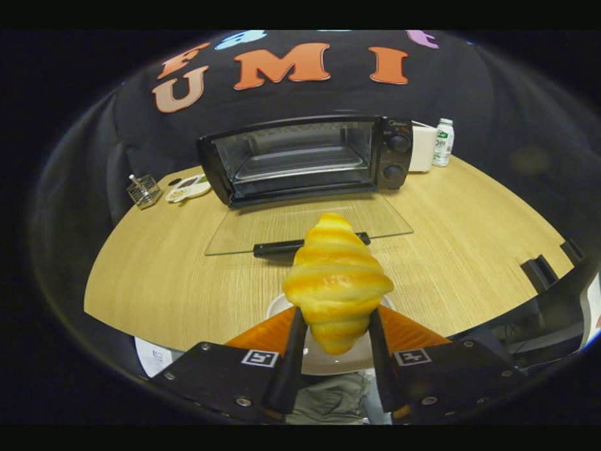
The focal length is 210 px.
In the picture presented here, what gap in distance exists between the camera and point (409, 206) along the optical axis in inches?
14.70

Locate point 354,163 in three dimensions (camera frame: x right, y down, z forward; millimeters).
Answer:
(103, -142, 390)

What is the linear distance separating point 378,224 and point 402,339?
11.17 inches

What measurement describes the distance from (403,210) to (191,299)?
0.409 meters

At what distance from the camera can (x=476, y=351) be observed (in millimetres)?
47

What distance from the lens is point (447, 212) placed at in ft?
1.129

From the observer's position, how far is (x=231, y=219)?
41.5cm

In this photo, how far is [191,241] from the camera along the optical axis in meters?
0.384

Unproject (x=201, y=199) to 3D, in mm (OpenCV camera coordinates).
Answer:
(-270, -83, 523)

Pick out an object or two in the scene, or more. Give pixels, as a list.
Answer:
- lowered door (306, 224)

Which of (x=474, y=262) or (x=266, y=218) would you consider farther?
(x=266, y=218)

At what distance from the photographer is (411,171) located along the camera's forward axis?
1.586 feet

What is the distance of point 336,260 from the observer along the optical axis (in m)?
0.122

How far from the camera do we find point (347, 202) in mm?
404

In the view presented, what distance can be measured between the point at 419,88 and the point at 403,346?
1.018 m

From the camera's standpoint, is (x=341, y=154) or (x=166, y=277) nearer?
(x=166, y=277)

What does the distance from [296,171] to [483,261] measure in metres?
0.377

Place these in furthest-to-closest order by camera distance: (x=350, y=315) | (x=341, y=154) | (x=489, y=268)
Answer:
1. (x=341, y=154)
2. (x=489, y=268)
3. (x=350, y=315)
